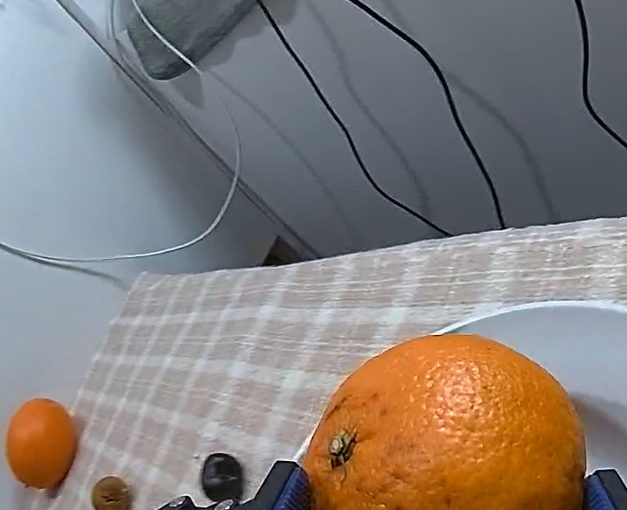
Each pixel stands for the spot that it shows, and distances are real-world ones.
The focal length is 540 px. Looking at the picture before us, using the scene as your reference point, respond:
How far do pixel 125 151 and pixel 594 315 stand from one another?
0.516 m

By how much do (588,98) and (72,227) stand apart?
1.542ft

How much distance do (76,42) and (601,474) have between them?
23.43 inches

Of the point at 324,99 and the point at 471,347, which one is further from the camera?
the point at 324,99

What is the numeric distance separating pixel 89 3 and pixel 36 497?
1.607 ft

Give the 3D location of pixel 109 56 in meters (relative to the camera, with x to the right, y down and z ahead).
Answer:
(-0.232, -0.220, 0.537)

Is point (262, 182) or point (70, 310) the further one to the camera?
point (262, 182)

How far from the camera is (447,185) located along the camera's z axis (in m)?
0.490

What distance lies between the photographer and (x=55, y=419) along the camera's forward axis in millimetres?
403

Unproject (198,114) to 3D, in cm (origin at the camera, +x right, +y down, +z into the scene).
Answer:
(-13.0, -15.4, 56.9)

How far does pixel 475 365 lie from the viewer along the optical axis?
4.30 inches

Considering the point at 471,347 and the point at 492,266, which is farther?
the point at 492,266

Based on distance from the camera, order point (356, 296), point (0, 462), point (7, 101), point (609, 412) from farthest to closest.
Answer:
point (7, 101), point (0, 462), point (356, 296), point (609, 412)

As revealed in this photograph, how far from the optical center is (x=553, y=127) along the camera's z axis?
1.248 feet

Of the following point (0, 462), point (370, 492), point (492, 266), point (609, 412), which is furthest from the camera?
point (0, 462)

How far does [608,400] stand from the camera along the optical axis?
0.434 feet

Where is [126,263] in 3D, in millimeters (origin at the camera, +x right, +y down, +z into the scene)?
(-198, 4, 543)

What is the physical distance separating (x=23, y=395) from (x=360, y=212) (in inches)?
15.61

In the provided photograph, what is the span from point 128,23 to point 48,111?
0.115 m

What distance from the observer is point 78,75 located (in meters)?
0.512

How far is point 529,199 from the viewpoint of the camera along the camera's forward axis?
452 mm

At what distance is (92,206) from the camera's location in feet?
1.709

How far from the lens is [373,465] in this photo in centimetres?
10.2
